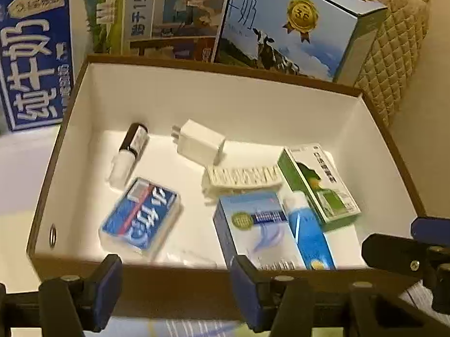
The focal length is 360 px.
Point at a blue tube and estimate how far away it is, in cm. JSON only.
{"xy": [307, 232], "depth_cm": 37.3}
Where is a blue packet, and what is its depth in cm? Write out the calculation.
Location: (140, 218)
Edges: (114, 207), (167, 235)
Apparent size = √((167 − 114)² + (235 − 207)²) = 60 px
True size ≈ 6.0 cm
Depth = focal length × true size ÷ apparent size = 360 × 6.0 ÷ 60 = 36.0 cm
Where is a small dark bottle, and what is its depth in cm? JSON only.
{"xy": [133, 146], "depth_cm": 42.1}
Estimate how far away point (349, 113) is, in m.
0.430
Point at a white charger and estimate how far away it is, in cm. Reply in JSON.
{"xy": [201, 143], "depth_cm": 41.8}
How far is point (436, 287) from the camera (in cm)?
11.6
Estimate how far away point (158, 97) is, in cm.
42.1
